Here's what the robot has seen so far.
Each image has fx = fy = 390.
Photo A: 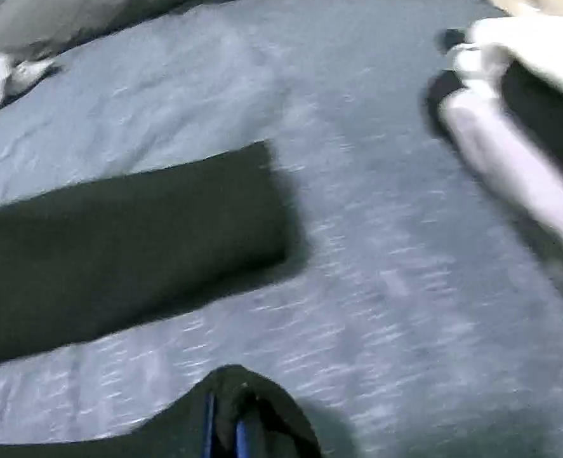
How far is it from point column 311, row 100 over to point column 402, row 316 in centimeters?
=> around 24.0 centimeters
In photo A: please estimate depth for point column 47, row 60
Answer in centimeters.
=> around 58.4 centimeters
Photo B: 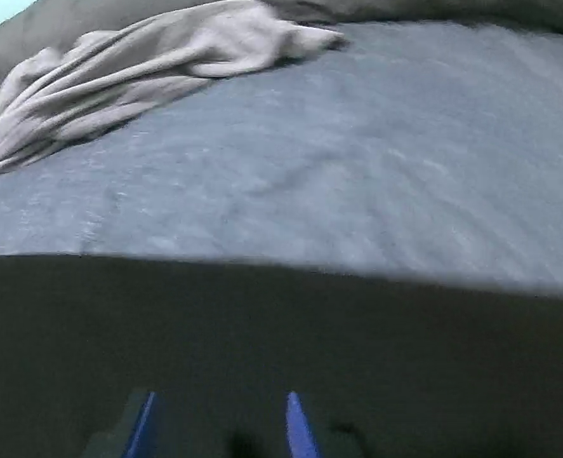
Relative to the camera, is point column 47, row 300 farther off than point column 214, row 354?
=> yep
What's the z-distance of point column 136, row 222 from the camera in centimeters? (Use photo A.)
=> around 23.3 centimeters
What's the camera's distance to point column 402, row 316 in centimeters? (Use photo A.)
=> around 19.2 centimeters
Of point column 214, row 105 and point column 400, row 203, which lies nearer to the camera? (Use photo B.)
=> point column 400, row 203
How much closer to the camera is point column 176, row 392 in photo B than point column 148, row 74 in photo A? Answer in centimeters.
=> 30.2 centimeters
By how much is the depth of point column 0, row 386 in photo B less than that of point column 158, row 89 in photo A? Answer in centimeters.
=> 25.3 centimeters
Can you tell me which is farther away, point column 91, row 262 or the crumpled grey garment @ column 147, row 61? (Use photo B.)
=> the crumpled grey garment @ column 147, row 61
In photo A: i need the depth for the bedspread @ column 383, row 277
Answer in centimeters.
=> around 21.0 centimeters
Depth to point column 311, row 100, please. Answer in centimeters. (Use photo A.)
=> around 36.2 centimeters
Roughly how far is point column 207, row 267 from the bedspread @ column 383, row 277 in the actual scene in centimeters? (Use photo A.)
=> around 9.6 centimeters
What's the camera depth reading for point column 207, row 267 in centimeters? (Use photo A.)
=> around 20.3 centimeters
